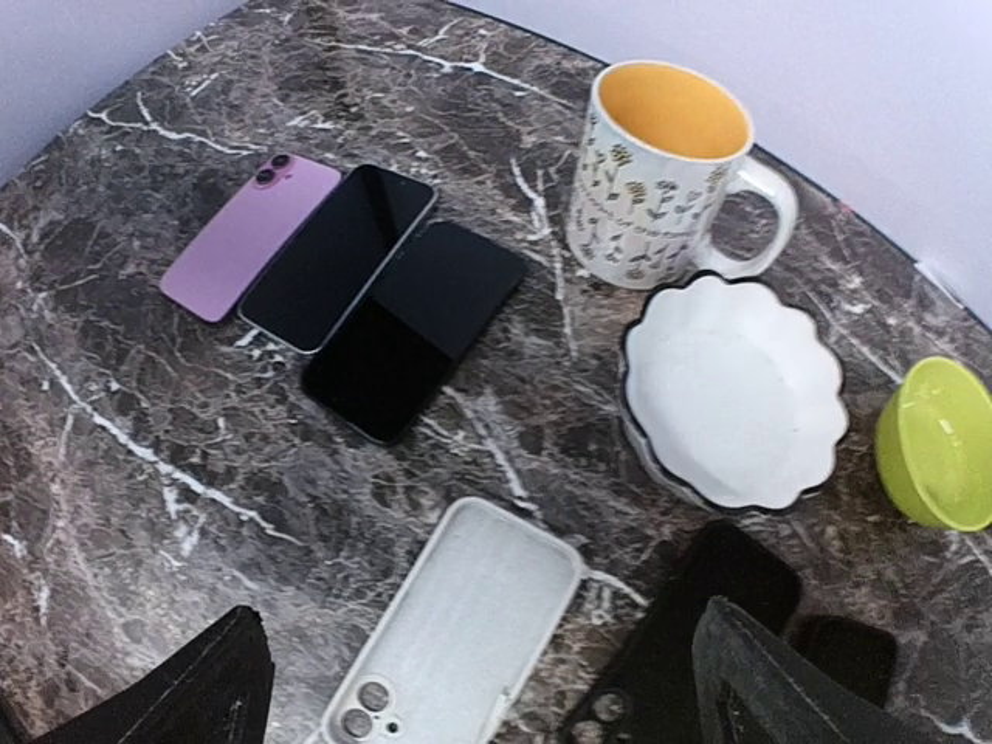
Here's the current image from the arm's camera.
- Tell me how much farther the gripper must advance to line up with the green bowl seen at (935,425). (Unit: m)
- Roughly 0.171 m ahead of the tips.
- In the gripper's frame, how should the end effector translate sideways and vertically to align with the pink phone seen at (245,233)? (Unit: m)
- Move the gripper 0.167 m to the left and 0.030 m up.
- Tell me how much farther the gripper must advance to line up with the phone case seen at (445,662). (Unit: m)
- Roughly 0.089 m ahead of the tips.
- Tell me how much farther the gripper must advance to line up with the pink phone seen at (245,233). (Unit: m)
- Roughly 0.285 m ahead of the tips.
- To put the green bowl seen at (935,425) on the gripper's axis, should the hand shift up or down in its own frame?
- For pointing at the green bowl seen at (935,425), the required vertical shift in the gripper's frame is down.
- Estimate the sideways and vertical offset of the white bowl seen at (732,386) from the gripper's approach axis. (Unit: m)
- Aligning the claw with the white bowl seen at (732,386) in the gripper's frame takes 0.148 m to the right and 0.045 m down.
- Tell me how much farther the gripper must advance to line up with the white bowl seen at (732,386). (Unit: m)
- Roughly 0.198 m ahead of the tips.
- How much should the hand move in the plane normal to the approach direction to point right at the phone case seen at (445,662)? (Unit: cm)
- The in-plane displacement from the gripper axis to the phone case seen at (445,662) amounts to 1.8 cm to the left and 14.4 cm down.
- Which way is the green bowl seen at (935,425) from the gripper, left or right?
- Looks like right.
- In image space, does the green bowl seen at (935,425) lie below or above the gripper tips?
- In the picture, the green bowl seen at (935,425) is above the gripper tips.
